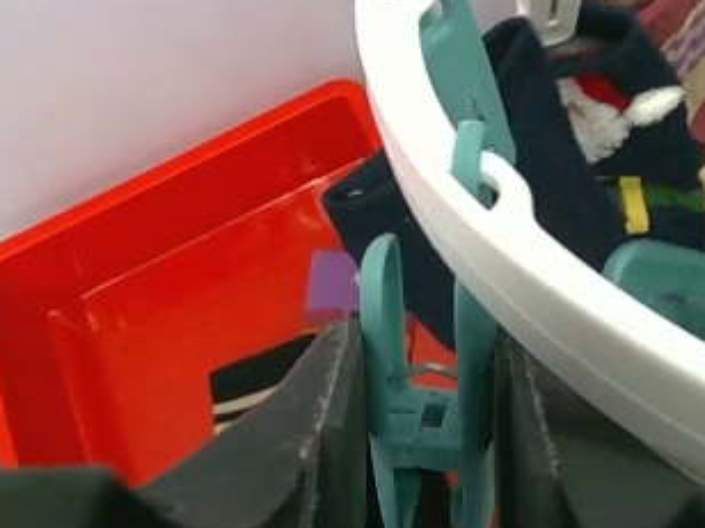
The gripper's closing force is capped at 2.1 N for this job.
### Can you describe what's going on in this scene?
Dark gripper fingers are closed around a teal peg in the foreground, next to a curved white frame that has more teal pegs attached. Dark fabric items hang around the frame, and a bright red tray holding a few pieces of cloth sits below against a pale surface.

### Looking at this photo, what's the depth of the teal plastic clip at [415, 412], in meters? Number only.
0.133

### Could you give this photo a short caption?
A gripper holds a teal clothespin beside a white hanging rack, above a red tray with some fabric items in it.

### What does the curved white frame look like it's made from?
It looks like it's made of smooth, hard plastic.

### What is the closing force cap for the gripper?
The closing force is capped at 2.1 N.

### Measure the teal plastic clip at [415, 412] to the point at [44, 360], straight line. Measure in meters. Number only.
0.547

### The point at [303, 165] is how far from the camera, in meters? Number only.
0.635

